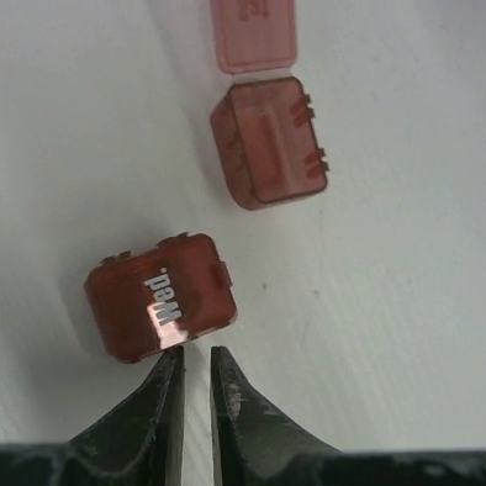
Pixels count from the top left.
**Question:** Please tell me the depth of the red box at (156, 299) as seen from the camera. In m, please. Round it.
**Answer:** 0.13 metres, roughly.

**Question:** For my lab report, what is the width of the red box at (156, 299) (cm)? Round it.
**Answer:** 3 centimetres wide.

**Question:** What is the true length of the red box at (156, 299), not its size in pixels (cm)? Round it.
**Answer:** It's 4 centimetres long.

